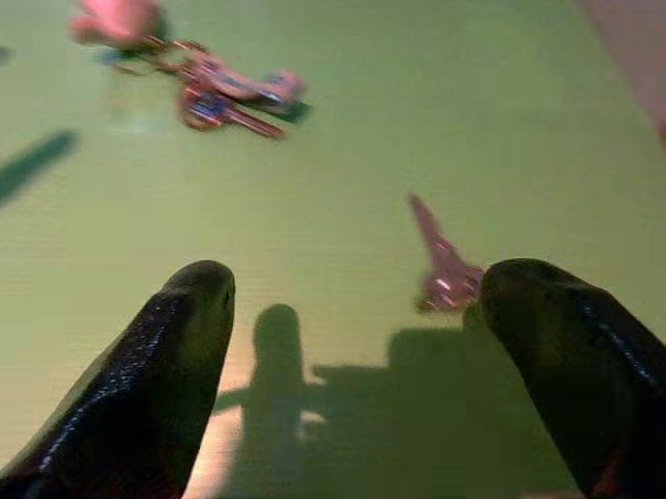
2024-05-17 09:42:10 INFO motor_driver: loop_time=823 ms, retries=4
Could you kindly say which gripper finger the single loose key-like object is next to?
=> The right finger
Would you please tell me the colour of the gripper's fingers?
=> Black, or very dark
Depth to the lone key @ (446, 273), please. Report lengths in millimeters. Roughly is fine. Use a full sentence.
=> Measured from the camera, the lone key @ (446, 273) is 147 millimeters away.
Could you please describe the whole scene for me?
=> Two dark gripper fingers reach in from the bottom over a greenish-yellow surface, casting shadows on it. A single pinkish key-like object lies near the right finger, and a bunch of pinkish items that look like keys on a chain lies at the upper left. The picture is somewhat blurry.
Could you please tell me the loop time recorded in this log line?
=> 823 ms
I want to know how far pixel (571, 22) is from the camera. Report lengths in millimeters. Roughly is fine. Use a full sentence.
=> Judging by eye, pixel (571, 22) is 226 millimeters from the camera.
